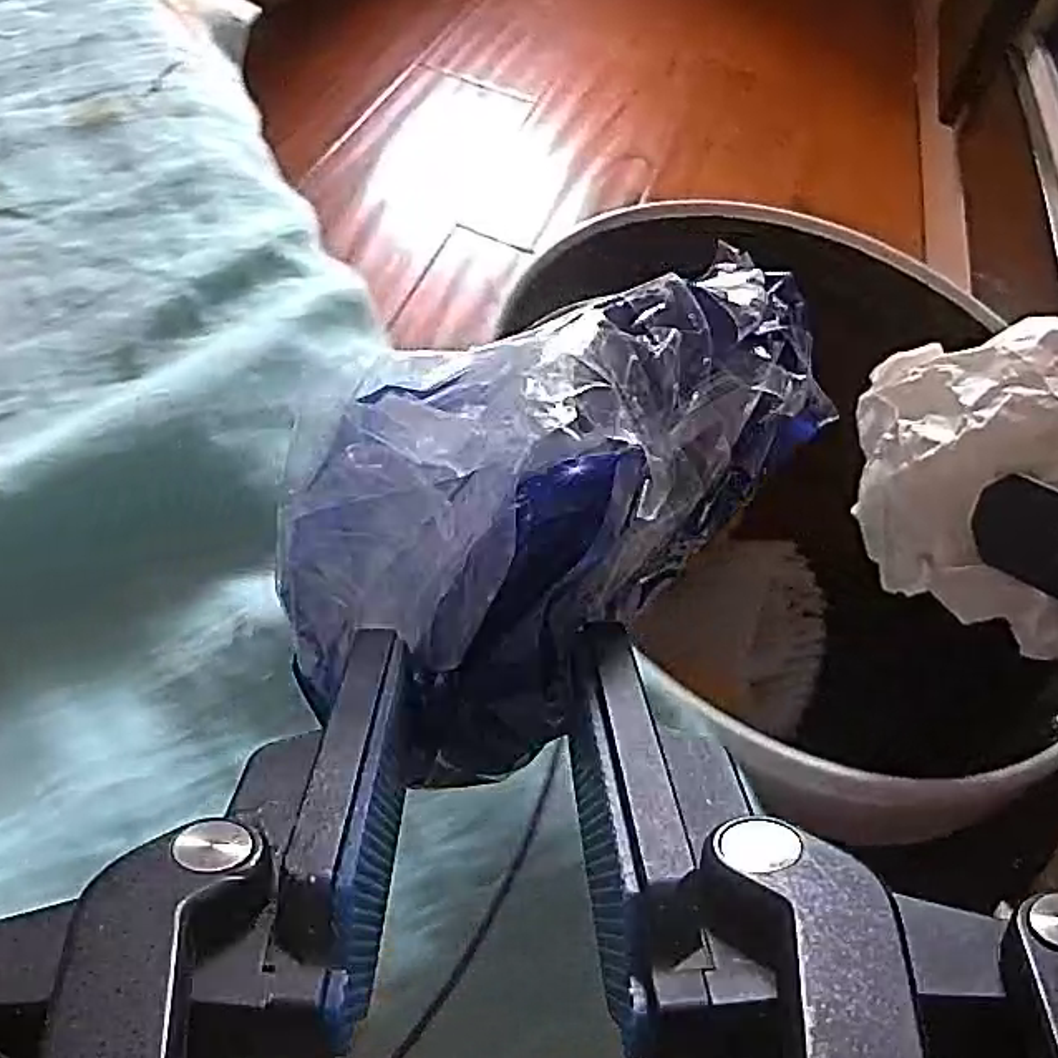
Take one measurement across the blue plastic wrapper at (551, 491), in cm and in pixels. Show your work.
Actual size ≈ 4.4 cm
Edge pixels: (396, 357), (659, 585)
Apparent size = sqrt((659 - 396)^2 + (585 - 357)^2) = 348 px
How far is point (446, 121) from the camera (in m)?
1.188
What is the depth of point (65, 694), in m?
0.161
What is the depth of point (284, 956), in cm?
6.9
